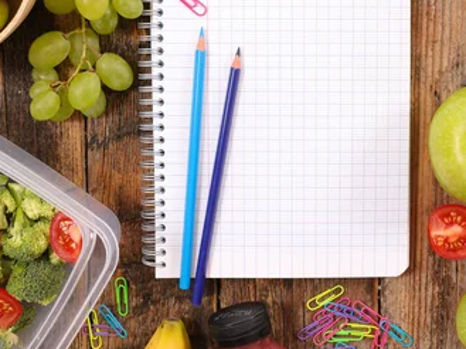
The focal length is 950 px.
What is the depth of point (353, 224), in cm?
65.2
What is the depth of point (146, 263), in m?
0.656
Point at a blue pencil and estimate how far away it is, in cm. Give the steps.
Position in the image: (191, 162)
Opposite edges: (183, 287), (200, 29)
Size in pixels = √((200 - 183)² + (287 - 29)²) = 259 px
True size ≈ 17.4 cm
Distance from the camera = focal length · true size / size in pixels = 950 · 17.4 / 259 = 63.8 cm
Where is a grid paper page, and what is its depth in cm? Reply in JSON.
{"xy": [291, 111], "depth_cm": 64.6}
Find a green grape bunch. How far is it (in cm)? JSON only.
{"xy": [98, 16], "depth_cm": 60.0}
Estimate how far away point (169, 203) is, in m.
0.650
